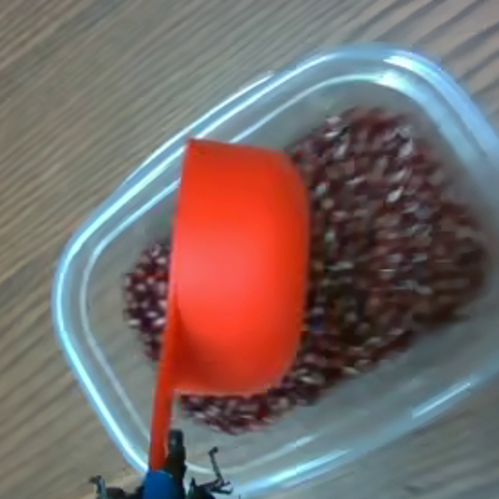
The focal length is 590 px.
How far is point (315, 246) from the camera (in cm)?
22.9
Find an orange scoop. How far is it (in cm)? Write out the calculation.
Pixel: (239, 266)
Edge pixels: (166, 303), (301, 318)
Size in pixels = √((301 - 166)² + (318 - 303)²) = 136 px
True size ≈ 3.0 cm
Depth = focal length × true size / size in pixels = 590 × 3.0 / 136 = 13.0 cm
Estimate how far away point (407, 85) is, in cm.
18.0
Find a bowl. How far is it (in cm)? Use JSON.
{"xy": [375, 407], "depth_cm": 19.2}
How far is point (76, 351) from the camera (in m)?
0.217
